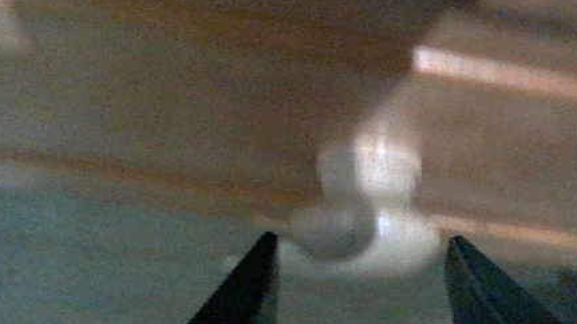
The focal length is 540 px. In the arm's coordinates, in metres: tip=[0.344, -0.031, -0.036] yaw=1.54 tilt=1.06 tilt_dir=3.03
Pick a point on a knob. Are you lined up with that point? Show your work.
Knob: pixel (367, 216)
Going straight down, the gripper lands at: (360, 255)
Gap right in the picture ≈ -0.002 m
Gap up in the picture ≈ 0.002 m
Picture right, in the arm's axes = (cos(yaw), sin(yaw)) = (cos(1.54), sin(1.54)) = (0.031, 1.000)
Picture up, in the arm's axes = (-sin(yaw), cos(yaw)) = (-1.000, 0.031)
Move = gap right × picture right + gap up × picture up = -0.002 × (0.031, 1.000) + 0.002 × (-1.000, 0.031) = (-0.002, -0.002) m
Goal = tip + move = (0.344, -0.031) + (-0.002, -0.002) = (0.342, -0.033) m
Length of the move = √((-0.002)² + (-0.002)²) = 0.003 m
Lined up (within 0.02 m)? 0.003 < 0.02, so yes
